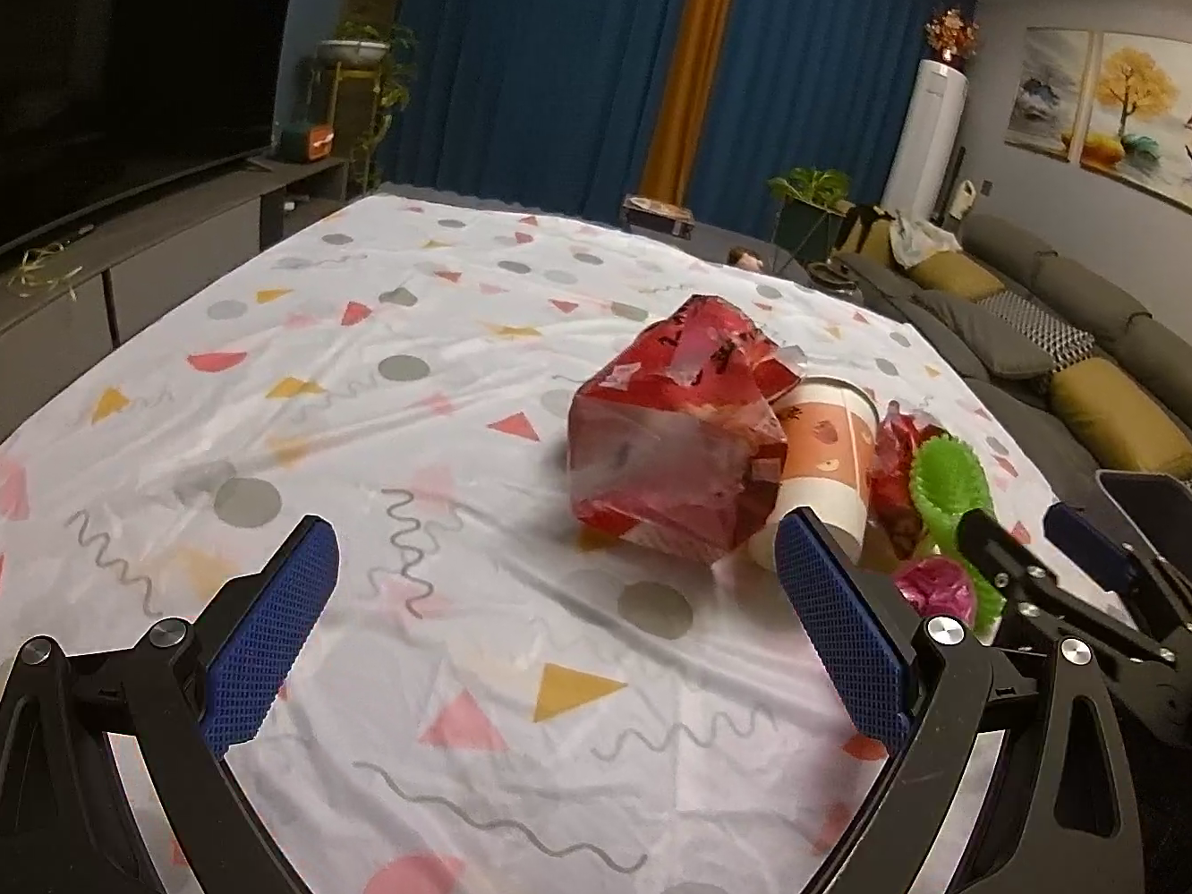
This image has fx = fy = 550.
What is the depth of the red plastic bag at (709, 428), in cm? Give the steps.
Actual span ≈ 8.8 cm
Opposite edges: (577, 394), (786, 449)
Span in the image = √((786 - 577)² + (449 - 394)²) = 216 px
Distance from the camera = focal length · actual span / span in the image = 550 · 8.8 / 216 = 22.4 cm
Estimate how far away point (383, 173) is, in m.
3.231
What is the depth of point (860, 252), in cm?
250.4
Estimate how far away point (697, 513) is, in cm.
21.9
